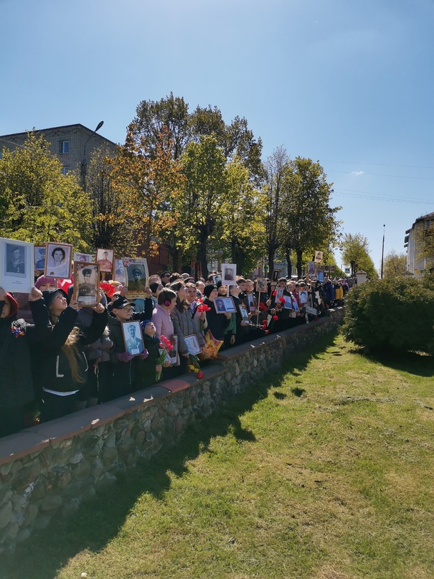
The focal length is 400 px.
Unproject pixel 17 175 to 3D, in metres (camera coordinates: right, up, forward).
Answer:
(-8.15, 4.66, 16.52)

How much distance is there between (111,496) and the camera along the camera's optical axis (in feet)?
13.0

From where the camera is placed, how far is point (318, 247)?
27.3 metres

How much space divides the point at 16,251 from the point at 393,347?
10006mm

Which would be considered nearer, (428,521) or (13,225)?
(428,521)

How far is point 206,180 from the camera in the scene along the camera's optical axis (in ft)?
60.9

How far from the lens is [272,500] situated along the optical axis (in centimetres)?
414

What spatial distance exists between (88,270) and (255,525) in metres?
2.85

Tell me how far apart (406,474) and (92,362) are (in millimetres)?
3849

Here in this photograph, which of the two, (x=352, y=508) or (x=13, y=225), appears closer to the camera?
(x=352, y=508)

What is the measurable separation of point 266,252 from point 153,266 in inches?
362

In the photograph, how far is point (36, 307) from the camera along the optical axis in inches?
140

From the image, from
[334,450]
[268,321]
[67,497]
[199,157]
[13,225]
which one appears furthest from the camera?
[199,157]

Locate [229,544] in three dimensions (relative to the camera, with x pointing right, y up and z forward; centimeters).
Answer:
(10, -218, 346)

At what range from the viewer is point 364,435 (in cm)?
578

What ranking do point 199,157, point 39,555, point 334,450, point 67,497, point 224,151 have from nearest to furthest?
point 39,555
point 67,497
point 334,450
point 199,157
point 224,151

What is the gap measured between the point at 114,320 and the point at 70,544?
2244mm

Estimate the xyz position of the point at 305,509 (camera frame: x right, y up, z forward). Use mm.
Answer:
(885, -2184, 4020)

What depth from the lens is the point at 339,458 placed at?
5.11 m

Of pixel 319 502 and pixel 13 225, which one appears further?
pixel 13 225

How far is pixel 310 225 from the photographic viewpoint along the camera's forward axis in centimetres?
2580

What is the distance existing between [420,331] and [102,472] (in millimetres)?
8849

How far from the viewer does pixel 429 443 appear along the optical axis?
5.59 meters
